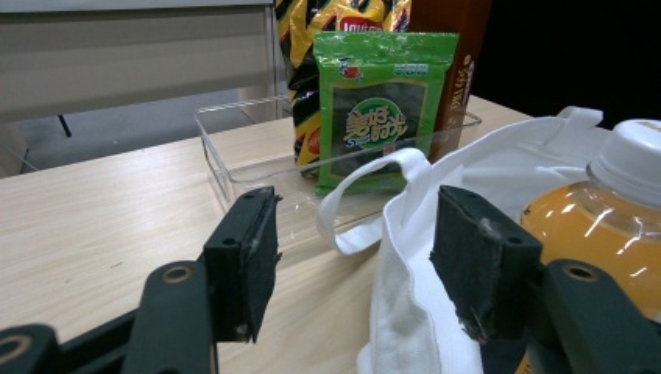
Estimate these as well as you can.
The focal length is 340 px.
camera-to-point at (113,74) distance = 50 in
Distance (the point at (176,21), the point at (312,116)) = 49 in
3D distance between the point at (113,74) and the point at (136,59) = 4 in
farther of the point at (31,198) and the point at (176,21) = the point at (176,21)
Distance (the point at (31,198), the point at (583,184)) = 18 in
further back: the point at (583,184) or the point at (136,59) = the point at (136,59)
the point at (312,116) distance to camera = 13 in
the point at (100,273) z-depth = 10 in
